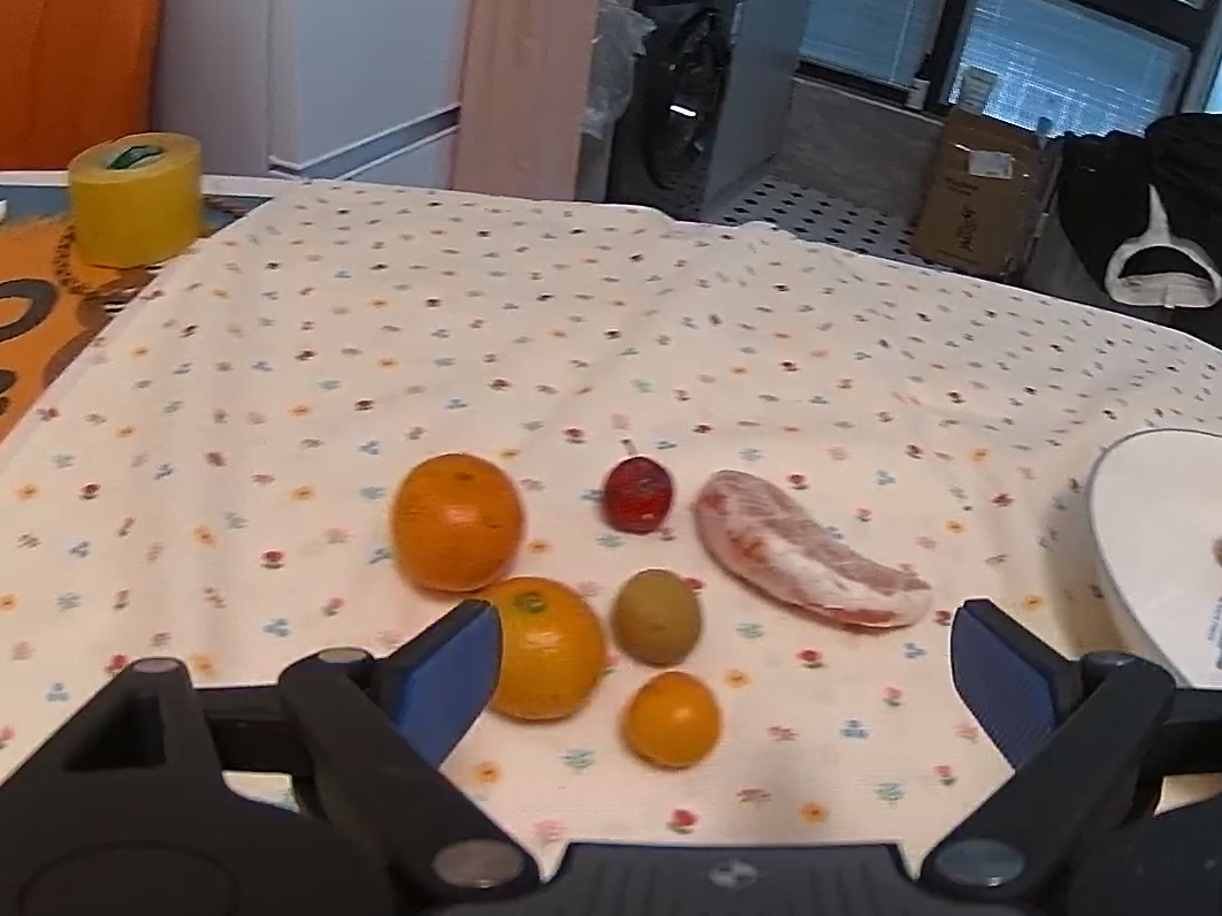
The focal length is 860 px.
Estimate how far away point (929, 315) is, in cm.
49.0
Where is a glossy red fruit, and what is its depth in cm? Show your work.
Position in the image: (639, 490)
Edges: (633, 533), (642, 457)
Size in pixels = √((642 − 633)² + (533 − 457)²) = 77 px
Real size ≈ 2.6 cm
Distance from the camera = focal length × real size ÷ size in pixels = 860 × 2.6 ÷ 77 = 29.0 cm
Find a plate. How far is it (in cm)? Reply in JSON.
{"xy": [1170, 495], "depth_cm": 34.1}
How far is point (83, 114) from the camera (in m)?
0.714
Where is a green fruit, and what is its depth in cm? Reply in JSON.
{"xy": [658, 609], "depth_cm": 24.3}
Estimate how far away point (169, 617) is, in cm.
20.0
